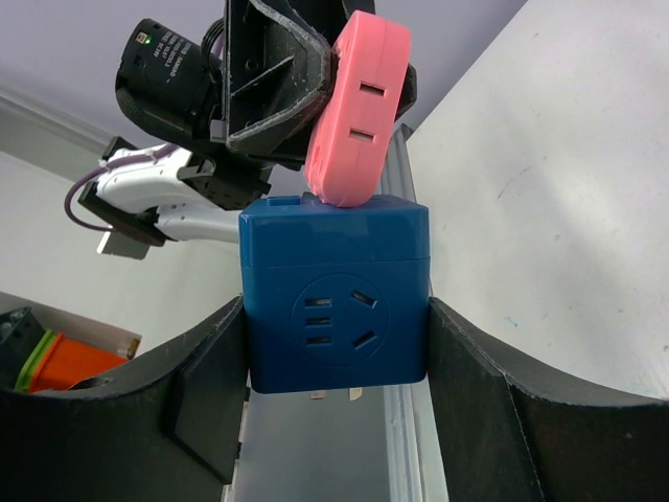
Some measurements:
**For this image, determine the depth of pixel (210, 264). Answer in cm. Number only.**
286.6

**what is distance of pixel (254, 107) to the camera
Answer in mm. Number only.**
190

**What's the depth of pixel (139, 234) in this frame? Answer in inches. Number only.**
20.5

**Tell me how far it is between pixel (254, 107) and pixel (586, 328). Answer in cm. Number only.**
26.7

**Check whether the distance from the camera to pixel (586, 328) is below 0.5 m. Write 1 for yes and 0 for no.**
1

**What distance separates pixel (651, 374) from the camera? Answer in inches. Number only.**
9.7

